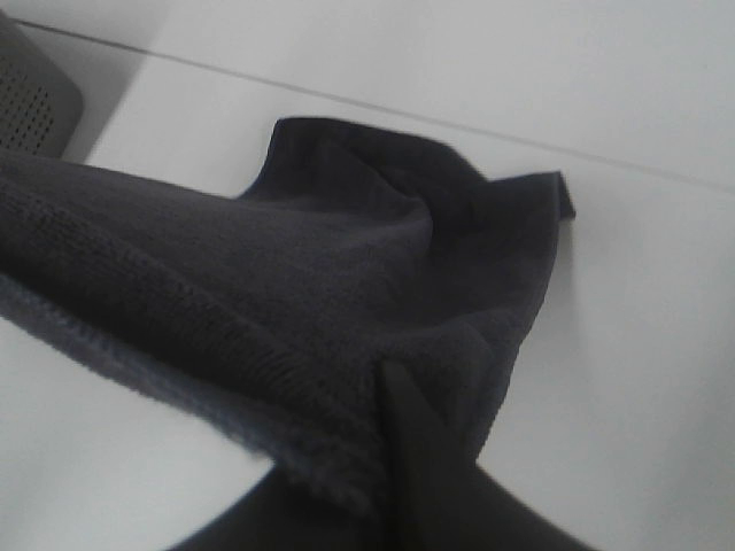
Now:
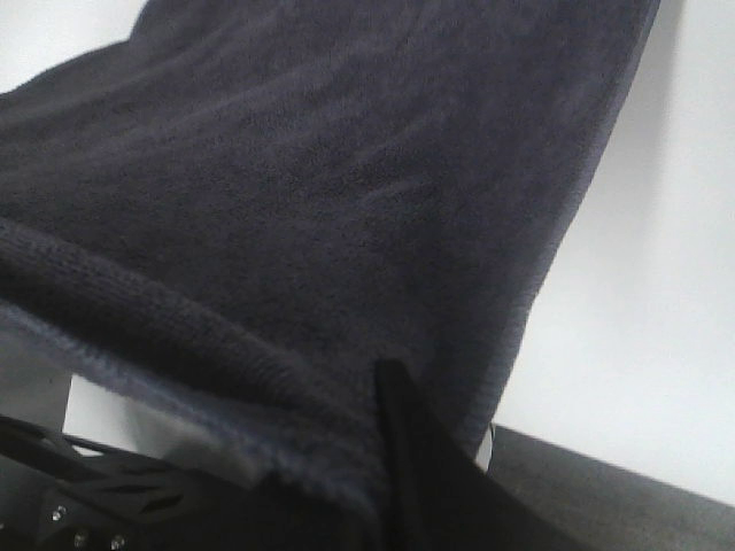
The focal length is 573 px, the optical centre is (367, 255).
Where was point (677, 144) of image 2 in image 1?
out of view
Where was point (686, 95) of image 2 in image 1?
out of view
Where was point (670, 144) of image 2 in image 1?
out of view
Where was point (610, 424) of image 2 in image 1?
out of view
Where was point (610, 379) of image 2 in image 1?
out of view
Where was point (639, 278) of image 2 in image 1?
out of view
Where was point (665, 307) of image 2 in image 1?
out of view
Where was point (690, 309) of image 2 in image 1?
out of view
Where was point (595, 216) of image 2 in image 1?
out of view
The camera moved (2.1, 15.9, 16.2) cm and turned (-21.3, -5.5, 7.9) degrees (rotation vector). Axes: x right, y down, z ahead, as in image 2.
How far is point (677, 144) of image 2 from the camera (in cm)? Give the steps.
In image 1: out of view, so can't triangulate
Depth ~ 31.4 cm
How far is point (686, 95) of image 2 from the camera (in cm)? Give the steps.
In image 1: out of view, so can't triangulate
Depth ~ 31.1 cm
